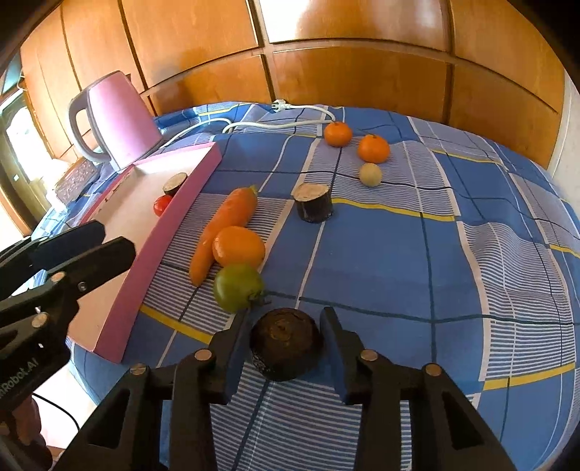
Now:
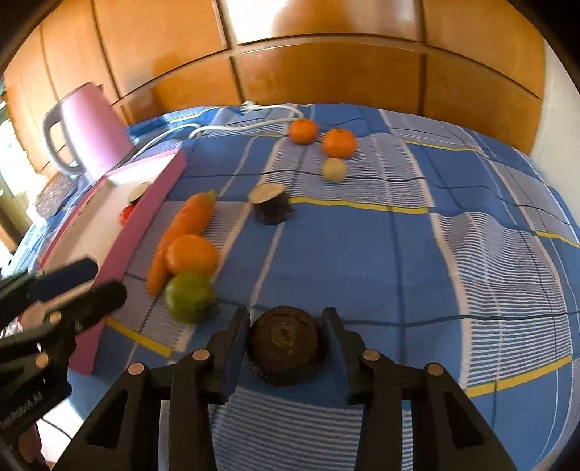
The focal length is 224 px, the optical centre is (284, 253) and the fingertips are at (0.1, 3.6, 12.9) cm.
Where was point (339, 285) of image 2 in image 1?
[377, 282]
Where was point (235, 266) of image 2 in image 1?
[279, 260]
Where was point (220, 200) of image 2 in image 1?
[260, 196]
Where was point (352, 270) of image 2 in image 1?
[388, 269]
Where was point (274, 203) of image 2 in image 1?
[317, 202]
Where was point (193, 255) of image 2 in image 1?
[241, 247]
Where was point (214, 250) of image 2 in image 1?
[262, 243]
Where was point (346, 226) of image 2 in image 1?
[383, 229]
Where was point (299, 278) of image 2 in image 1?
[342, 274]
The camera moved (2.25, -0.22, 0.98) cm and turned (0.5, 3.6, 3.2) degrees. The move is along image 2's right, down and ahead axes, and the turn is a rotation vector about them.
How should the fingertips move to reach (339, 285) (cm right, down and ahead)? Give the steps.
Same point in image 1: (377, 282)
Lens distortion: too large to triangulate
Depth ≈ 14.0 cm
Right of the camera = (x - centre x) * depth / focal length = (339 - 284) * 14.0 / 224 = 3.4 cm
Down from the camera = (y - centre y) * depth / focal length = (285 - 253) * 14.0 / 224 = 2.0 cm
Offset = (right, down, depth) - fingertips = (3.4, 2.0, 14.0) - (0.1, 3.6, 12.9) = (3.3, -1.6, 1.1) cm
Is that point where the fingertips would close? maybe
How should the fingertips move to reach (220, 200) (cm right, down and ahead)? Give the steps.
Same point in image 1: (260, 196)
Lens distortion: too large to triangulate
Depth ≈ 21.8 cm
Right of the camera ≈ -6.6 cm
Down from the camera ≈ -5.3 cm
Offset = (right, down, depth) - fingertips = (-6.6, -5.3, 21.8) - (0.1, 3.6, 12.9) = (-6.7, -8.9, 8.9) cm
Is that point where the fingertips would close? no
